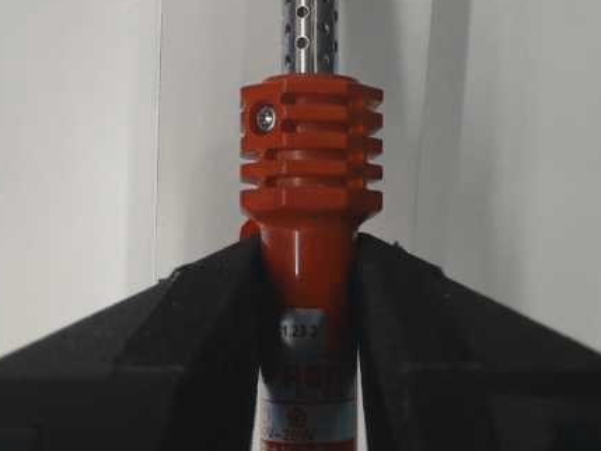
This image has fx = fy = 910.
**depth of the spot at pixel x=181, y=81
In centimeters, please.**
about 19.0 cm

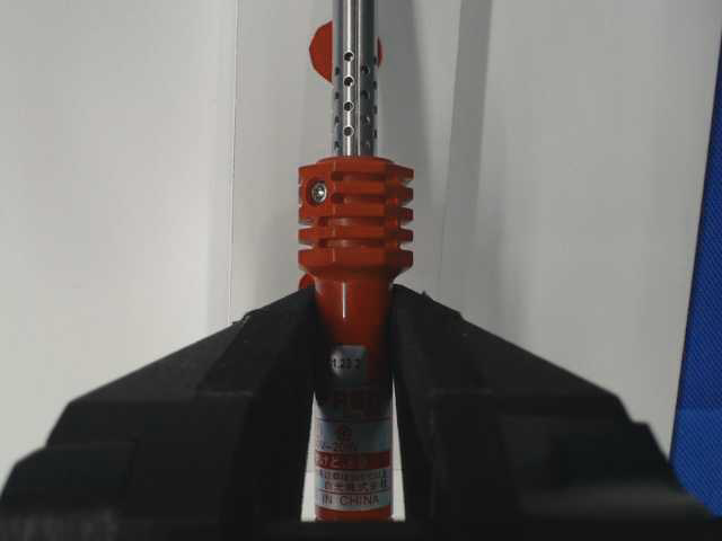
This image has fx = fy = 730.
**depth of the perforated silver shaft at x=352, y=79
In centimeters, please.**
about 15.3 cm

